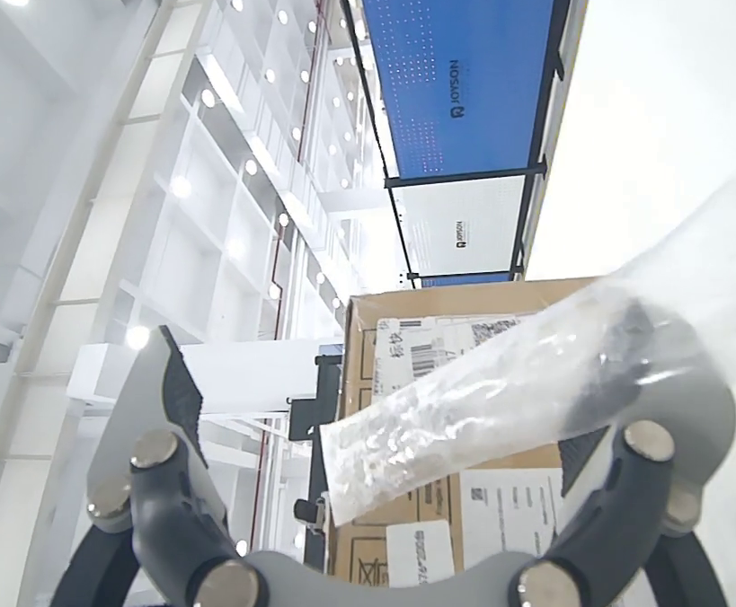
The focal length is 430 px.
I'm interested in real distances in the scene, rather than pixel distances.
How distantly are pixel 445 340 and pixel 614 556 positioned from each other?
0.181m

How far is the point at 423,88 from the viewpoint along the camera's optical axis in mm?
2340

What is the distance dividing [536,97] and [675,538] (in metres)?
2.681

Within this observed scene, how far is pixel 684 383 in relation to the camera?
0.248ft

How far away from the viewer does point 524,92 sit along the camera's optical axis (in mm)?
2288

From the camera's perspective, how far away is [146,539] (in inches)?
2.82

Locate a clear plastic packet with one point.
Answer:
(476, 391)

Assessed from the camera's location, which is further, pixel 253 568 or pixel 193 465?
pixel 193 465

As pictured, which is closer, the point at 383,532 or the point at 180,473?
the point at 180,473

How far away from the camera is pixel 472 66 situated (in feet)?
7.187

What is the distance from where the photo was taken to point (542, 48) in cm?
204.3

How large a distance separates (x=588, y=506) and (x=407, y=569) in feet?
0.514

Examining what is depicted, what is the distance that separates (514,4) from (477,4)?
0.569ft

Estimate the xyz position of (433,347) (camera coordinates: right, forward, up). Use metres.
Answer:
(0.035, 0.242, -0.028)

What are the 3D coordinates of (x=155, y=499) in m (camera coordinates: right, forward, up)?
(-0.035, 0.076, -0.033)

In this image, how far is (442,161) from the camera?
2.798 meters

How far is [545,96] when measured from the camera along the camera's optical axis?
7.521ft
